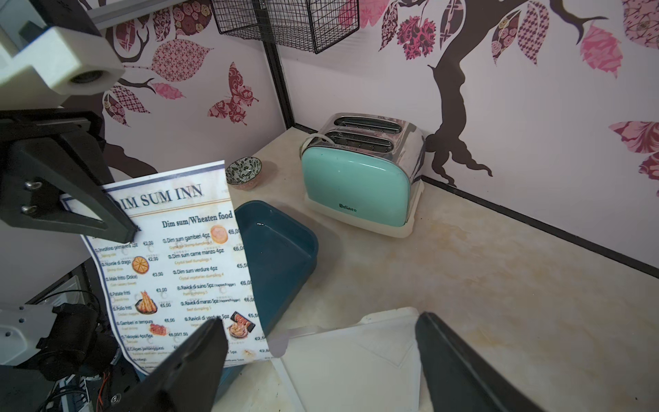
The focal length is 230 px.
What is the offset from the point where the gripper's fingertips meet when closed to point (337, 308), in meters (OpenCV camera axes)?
(0.032, 0.152, 0.361)

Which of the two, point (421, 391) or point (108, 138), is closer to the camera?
point (421, 391)

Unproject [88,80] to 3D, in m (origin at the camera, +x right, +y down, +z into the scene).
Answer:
(-0.150, -0.070, 0.148)

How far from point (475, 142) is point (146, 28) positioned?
2.754ft

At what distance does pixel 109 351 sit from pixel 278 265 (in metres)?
0.337

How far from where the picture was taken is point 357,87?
66.4 cm

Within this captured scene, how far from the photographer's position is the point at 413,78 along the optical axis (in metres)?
0.548

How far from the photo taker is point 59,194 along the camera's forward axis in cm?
17.6

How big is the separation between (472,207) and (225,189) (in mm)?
581

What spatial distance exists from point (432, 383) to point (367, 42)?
0.649 m

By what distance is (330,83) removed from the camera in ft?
2.359

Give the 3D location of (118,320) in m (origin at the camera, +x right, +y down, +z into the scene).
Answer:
(-0.184, 0.104, 0.209)

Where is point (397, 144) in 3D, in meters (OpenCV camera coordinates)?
(0.149, -0.099, 0.451)

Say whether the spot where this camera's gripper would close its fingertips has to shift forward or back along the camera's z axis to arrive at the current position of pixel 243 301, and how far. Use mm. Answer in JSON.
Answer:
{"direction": "forward", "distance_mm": 93}

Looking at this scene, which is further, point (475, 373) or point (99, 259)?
point (99, 259)

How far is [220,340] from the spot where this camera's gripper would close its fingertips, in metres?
0.041

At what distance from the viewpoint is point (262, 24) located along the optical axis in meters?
0.701

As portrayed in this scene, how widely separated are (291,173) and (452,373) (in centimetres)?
69.6

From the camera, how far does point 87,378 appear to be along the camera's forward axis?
42.8cm

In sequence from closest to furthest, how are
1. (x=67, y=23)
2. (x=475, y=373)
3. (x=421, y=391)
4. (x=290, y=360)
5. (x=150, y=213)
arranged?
(x=475, y=373)
(x=67, y=23)
(x=150, y=213)
(x=290, y=360)
(x=421, y=391)

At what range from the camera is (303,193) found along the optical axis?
0.675m

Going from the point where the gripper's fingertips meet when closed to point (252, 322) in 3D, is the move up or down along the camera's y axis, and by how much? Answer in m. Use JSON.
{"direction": "down", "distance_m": 0.046}

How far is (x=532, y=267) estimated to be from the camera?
446mm

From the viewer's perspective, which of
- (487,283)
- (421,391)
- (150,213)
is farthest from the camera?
(487,283)

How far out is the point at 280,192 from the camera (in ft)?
2.278

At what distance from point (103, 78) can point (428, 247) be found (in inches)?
21.66
